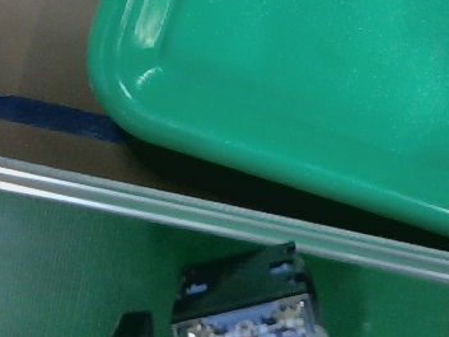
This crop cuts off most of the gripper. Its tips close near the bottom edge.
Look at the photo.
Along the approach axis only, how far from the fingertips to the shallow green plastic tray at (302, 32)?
2.8 in
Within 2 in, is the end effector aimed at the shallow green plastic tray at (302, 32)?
Nope
